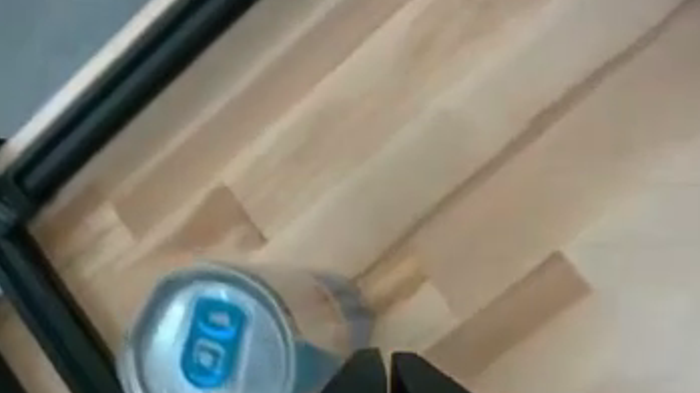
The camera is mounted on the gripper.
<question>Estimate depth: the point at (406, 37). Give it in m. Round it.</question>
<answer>Looks like 0.31 meters.</answer>
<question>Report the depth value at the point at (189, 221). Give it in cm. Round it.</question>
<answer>I'd say 32 centimeters.</answer>
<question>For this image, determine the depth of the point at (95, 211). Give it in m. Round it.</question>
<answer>The point at (95, 211) sits about 0.33 meters away.</answer>
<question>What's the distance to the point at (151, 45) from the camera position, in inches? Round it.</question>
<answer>Estimated at 13 inches.</answer>
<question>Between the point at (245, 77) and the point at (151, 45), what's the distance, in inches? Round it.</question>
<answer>The distance is about 2 inches.</answer>
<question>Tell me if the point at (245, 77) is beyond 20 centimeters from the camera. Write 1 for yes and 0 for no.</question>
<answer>1</answer>
